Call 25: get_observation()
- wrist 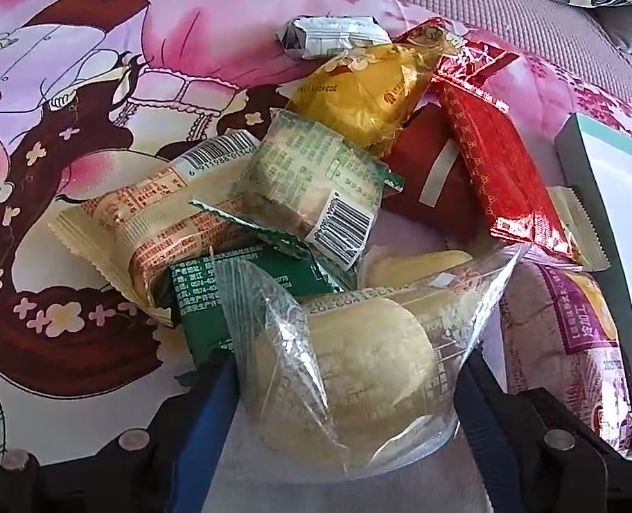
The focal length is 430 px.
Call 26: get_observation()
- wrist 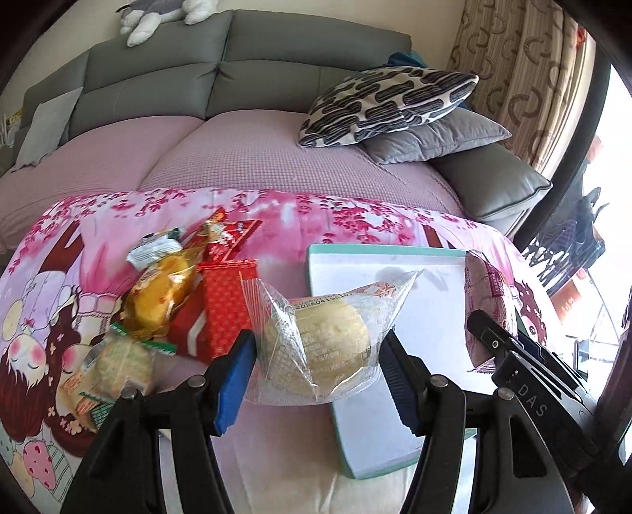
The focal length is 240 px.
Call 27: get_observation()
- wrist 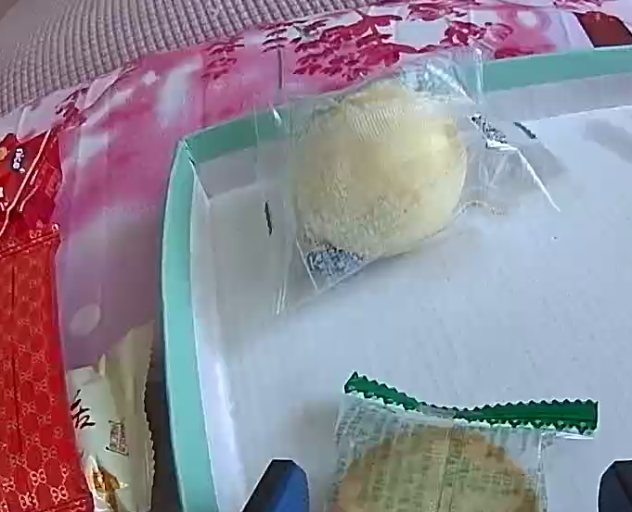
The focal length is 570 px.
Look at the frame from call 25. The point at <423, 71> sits 217 mm from the camera.
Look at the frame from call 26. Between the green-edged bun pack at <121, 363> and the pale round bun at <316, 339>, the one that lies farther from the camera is the green-edged bun pack.
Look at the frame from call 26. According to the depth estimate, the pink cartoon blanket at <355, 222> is 347 mm from the camera.
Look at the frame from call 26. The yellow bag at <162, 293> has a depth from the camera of 180 mm.
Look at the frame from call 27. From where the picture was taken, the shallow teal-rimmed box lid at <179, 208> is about 195 mm away.
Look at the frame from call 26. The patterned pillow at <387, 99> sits 388 mm from the camera.
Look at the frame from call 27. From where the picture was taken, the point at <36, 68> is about 386 mm away.
